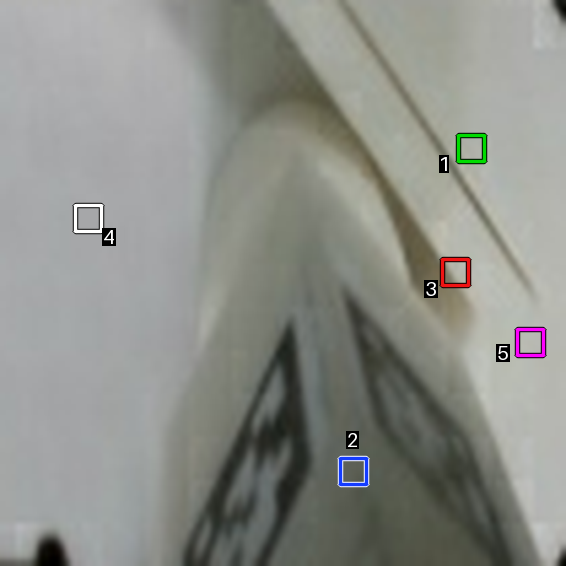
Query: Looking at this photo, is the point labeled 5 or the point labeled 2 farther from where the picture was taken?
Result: the point labeled 5
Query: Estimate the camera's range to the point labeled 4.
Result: roughly 14.9 cm
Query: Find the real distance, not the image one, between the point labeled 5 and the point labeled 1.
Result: roughly 2.1 cm
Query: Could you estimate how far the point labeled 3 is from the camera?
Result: roughly 12.8 cm
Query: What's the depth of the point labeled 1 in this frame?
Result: roughly 12.4 cm
